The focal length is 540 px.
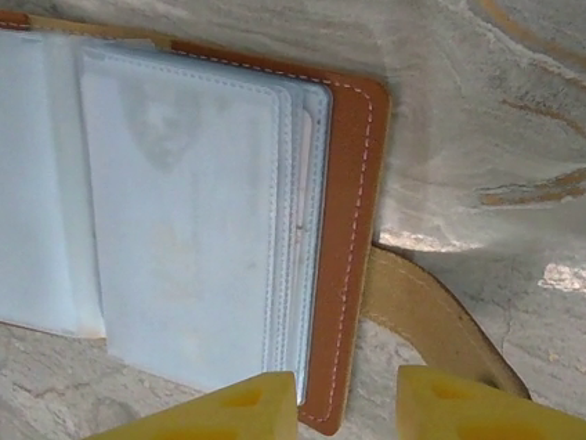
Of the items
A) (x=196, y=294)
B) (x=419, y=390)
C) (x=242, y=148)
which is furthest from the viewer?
(x=196, y=294)

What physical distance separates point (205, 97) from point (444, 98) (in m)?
0.054

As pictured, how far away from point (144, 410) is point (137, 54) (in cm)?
13.4

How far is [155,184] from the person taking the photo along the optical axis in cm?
14.2

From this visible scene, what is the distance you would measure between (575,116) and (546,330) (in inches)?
2.00

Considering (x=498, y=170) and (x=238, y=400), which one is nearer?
(x=238, y=400)

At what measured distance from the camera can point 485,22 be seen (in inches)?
4.02

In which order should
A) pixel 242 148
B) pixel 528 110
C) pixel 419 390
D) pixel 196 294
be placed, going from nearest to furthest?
pixel 419 390
pixel 528 110
pixel 242 148
pixel 196 294

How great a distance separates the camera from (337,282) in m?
0.137

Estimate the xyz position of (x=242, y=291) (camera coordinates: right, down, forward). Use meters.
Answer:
(-0.013, 0.018, 0.144)

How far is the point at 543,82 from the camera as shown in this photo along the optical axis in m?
0.102

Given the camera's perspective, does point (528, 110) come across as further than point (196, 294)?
No

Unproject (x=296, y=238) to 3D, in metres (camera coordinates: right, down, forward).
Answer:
(0.001, 0.004, 0.133)

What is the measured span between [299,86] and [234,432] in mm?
72

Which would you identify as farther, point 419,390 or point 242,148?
point 242,148

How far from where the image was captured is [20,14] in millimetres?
146

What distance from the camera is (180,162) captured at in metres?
0.135

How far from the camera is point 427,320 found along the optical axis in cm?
13.1

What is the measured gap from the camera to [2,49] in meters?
0.147

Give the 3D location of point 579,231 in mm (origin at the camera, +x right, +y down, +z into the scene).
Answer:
(61, 3, 110)

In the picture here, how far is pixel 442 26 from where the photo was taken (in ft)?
0.348

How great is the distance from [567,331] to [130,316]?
120mm
